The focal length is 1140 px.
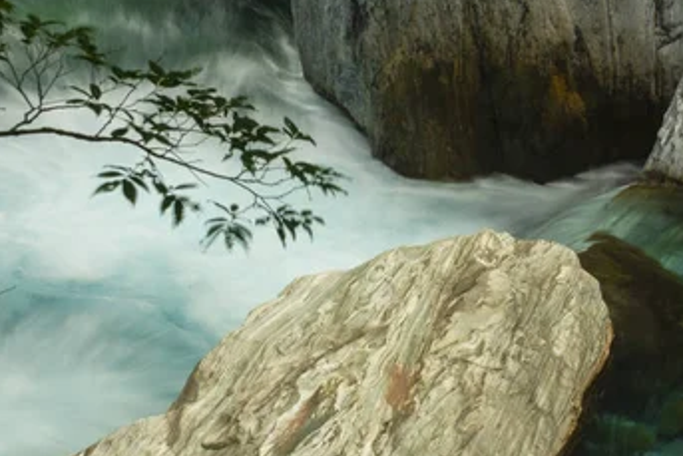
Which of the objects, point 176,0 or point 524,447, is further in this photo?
point 176,0

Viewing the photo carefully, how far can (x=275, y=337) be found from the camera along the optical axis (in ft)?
14.0

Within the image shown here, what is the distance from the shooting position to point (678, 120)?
610 cm

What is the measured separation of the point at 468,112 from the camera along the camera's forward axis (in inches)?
292

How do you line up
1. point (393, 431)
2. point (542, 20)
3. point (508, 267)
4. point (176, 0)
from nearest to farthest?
point (393, 431)
point (508, 267)
point (542, 20)
point (176, 0)

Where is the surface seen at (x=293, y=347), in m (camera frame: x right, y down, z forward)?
(-0.17, 0.43, 4.15)

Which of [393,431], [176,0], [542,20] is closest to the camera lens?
[393,431]

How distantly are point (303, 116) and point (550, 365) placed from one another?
4.66 metres

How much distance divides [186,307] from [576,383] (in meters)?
2.74

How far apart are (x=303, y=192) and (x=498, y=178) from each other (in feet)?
4.37

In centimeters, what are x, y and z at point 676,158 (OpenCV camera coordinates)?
(182, -38, 609)

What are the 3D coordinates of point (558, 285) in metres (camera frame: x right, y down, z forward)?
(0.85, 0.23, 4.44)

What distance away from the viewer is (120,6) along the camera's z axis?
976cm

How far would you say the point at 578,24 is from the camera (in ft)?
22.7

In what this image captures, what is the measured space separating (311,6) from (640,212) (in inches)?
128

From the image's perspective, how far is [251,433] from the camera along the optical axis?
3.65 m

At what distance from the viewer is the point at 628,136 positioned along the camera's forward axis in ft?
23.6

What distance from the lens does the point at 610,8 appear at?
22.5 ft

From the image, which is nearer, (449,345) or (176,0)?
(449,345)

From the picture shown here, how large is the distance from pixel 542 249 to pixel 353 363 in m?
1.15

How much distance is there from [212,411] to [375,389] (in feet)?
1.98

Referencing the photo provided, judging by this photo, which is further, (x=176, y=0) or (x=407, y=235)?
(x=176, y=0)

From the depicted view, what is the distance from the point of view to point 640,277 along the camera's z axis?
5.19 metres
